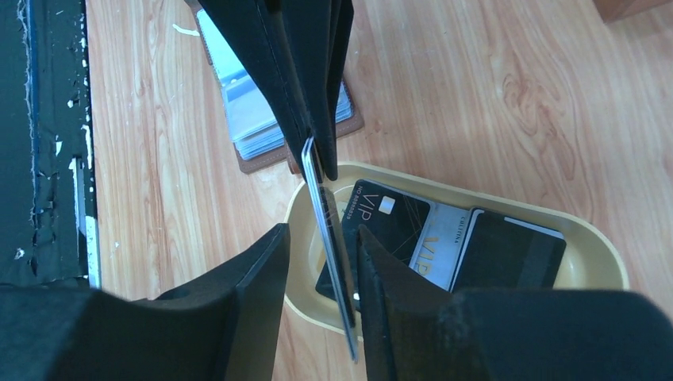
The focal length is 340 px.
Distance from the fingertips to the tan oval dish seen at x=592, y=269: 16.8 centimetres.
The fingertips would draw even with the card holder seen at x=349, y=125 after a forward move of 12.4 centimetres.
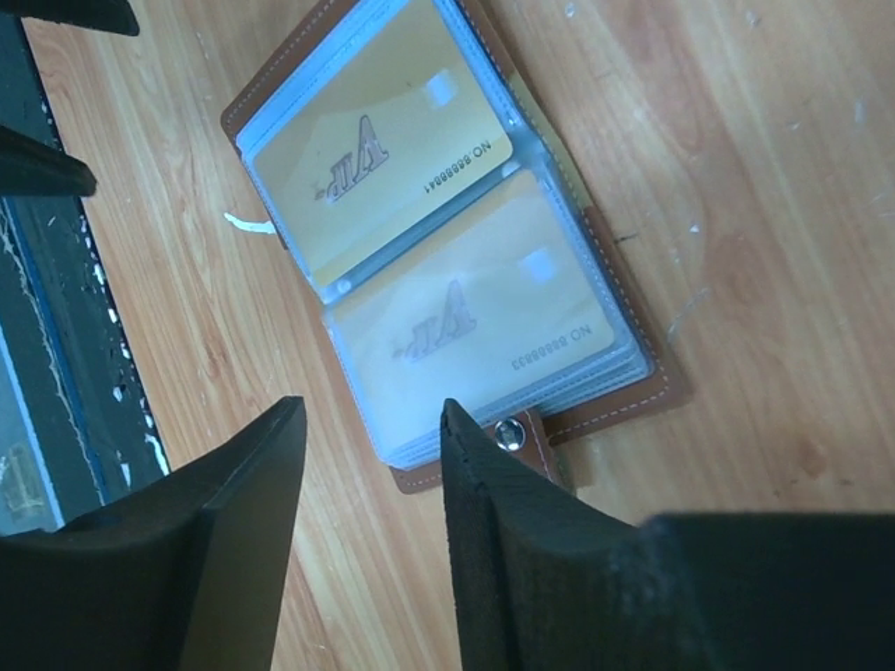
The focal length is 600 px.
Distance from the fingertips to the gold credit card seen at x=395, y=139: 8.6 centimetres.
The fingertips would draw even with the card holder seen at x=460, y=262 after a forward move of 5.0 centimetres.
